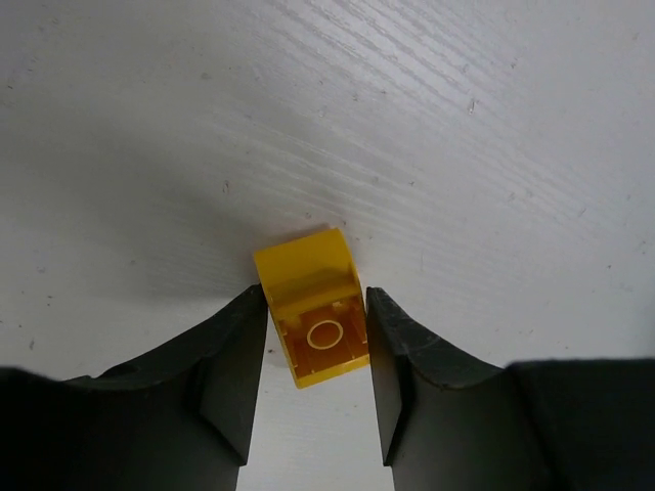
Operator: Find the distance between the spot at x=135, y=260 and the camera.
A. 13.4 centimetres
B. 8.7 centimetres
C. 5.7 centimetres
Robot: A
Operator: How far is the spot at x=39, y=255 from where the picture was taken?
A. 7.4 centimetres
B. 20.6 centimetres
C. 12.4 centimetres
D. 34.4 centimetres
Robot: C
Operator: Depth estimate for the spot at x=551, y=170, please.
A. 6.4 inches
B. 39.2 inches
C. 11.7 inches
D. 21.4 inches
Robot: A
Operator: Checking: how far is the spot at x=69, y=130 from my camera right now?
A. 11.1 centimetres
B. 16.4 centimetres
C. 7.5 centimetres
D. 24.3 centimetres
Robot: A
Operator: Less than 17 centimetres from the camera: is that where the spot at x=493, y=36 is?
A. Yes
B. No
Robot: A
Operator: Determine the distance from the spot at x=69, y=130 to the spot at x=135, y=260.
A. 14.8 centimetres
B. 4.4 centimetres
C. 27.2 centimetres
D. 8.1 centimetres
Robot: B
